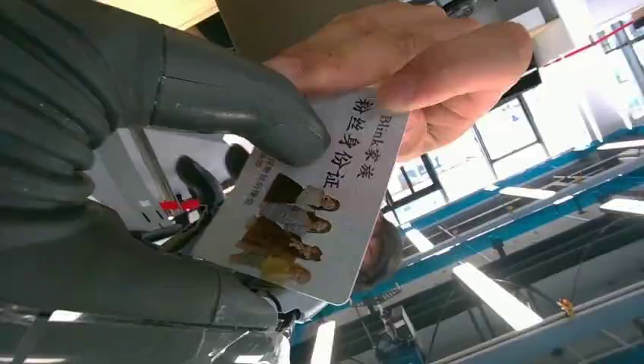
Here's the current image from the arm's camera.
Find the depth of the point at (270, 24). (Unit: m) Approximately 0.274 m
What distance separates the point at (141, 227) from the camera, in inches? Approximately 49.7 in
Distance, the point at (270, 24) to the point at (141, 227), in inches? Approximately 48.2 in
